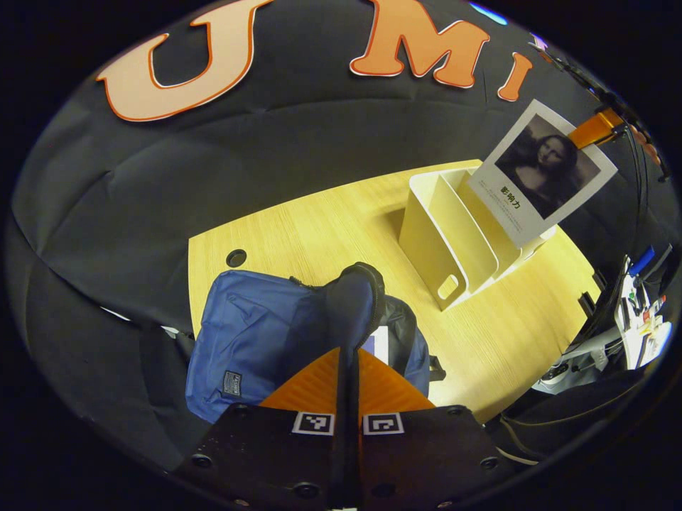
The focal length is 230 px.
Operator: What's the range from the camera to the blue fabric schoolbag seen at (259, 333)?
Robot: approx. 33.0 cm
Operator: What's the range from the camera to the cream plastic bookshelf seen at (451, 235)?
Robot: approx. 45.3 cm
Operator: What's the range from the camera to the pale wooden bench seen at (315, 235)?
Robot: approx. 57.5 cm
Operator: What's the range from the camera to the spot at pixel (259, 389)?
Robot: approx. 26.4 cm
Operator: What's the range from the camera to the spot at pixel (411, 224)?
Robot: approx. 45.9 cm
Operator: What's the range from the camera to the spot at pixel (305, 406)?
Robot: approx. 7.7 cm
